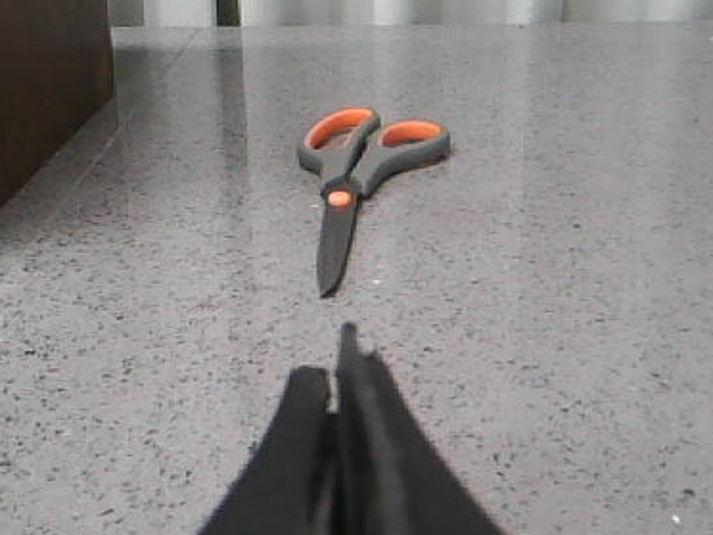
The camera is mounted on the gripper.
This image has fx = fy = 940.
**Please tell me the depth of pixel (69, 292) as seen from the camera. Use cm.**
36.5 cm or so.

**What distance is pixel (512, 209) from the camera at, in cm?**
Somewhere near 43.4 cm.

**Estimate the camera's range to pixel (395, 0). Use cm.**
The depth is 76.3 cm.

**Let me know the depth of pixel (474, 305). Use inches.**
Estimated at 14.0 in.

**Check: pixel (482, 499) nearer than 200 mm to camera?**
No.

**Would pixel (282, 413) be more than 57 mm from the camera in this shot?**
Yes.

